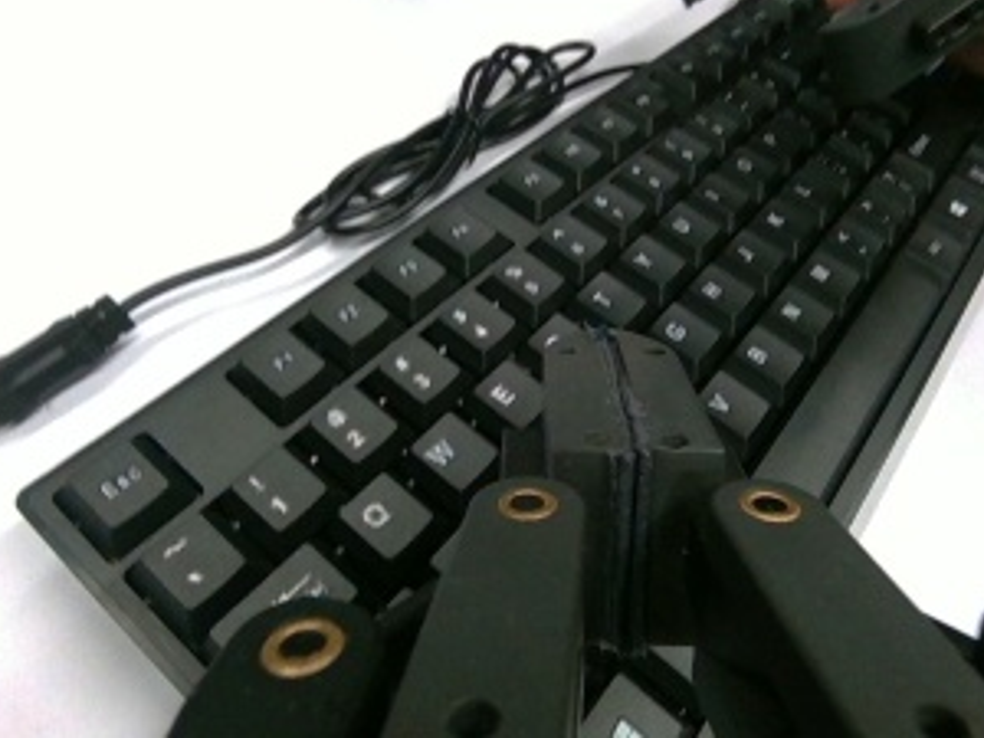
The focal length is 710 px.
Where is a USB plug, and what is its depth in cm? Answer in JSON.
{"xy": [27, 375], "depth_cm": 15.7}
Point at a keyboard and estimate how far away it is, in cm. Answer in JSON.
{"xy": [759, 224], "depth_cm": 20.4}
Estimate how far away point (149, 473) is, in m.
0.134
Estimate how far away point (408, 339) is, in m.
0.165
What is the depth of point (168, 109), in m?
0.234
